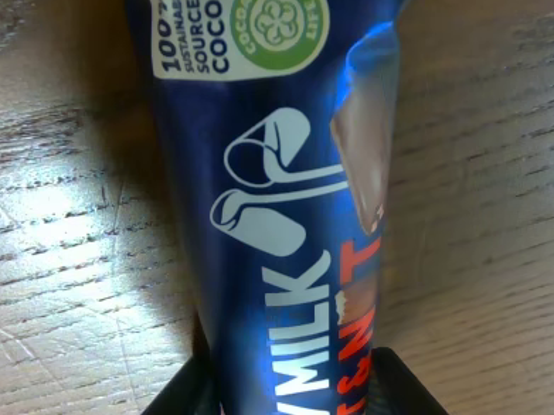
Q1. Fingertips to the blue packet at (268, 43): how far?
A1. 70 millimetres

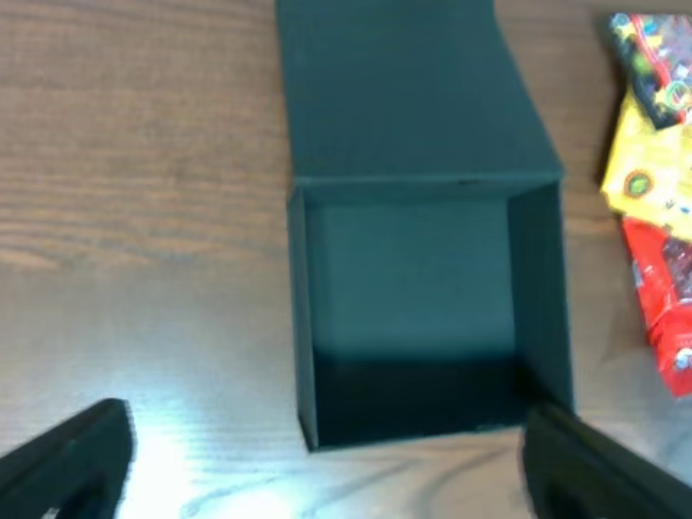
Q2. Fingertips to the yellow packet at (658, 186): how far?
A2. 444 millimetres

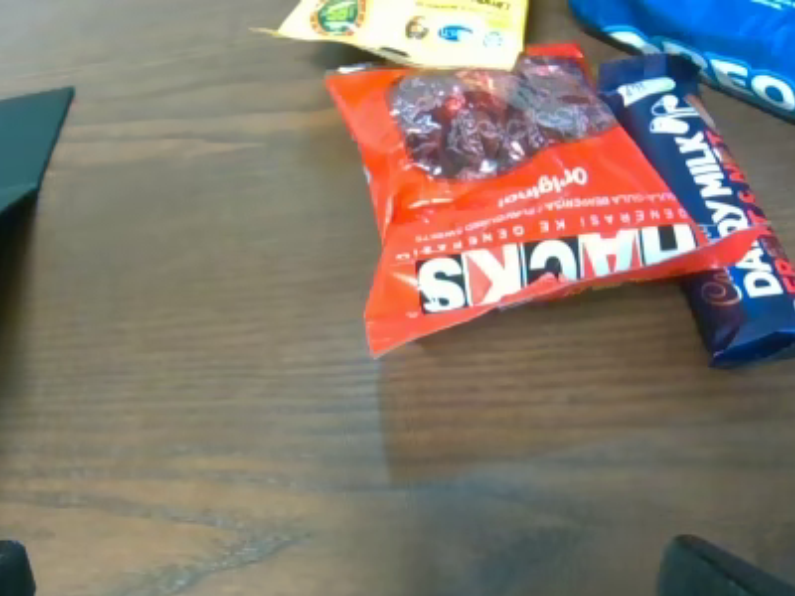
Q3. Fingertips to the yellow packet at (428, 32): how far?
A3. 242 millimetres

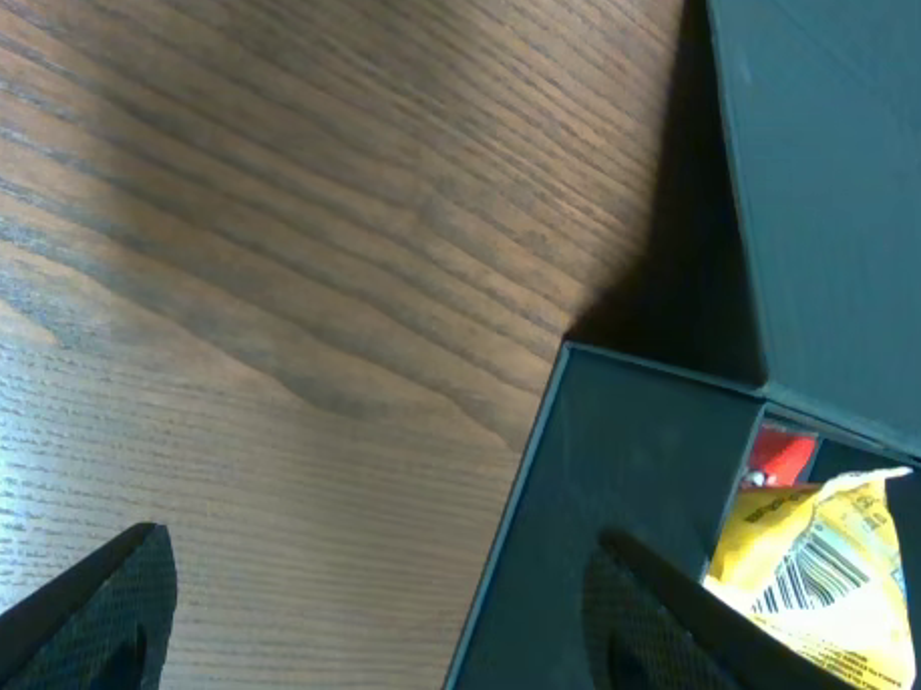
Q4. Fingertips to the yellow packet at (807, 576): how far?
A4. 188 millimetres

